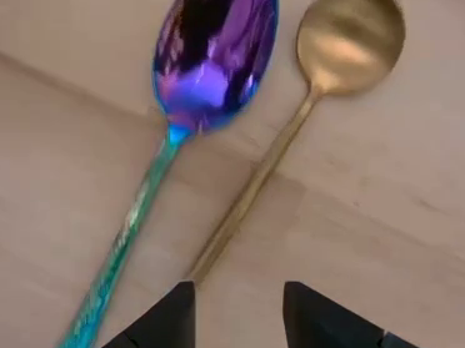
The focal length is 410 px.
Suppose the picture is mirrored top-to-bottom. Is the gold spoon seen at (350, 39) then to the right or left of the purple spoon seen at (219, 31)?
right

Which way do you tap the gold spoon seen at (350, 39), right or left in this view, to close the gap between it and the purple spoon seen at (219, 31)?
left

